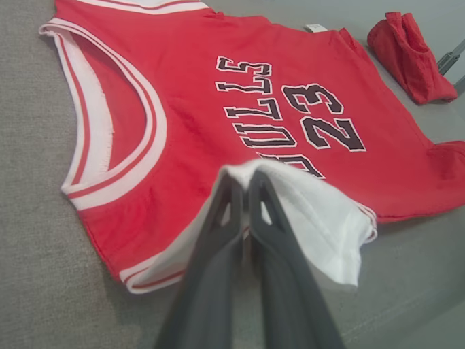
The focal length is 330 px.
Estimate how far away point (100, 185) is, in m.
0.209
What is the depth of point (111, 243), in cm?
19.8
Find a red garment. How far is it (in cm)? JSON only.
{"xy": [395, 39], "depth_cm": 52.9}
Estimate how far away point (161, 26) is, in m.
0.327
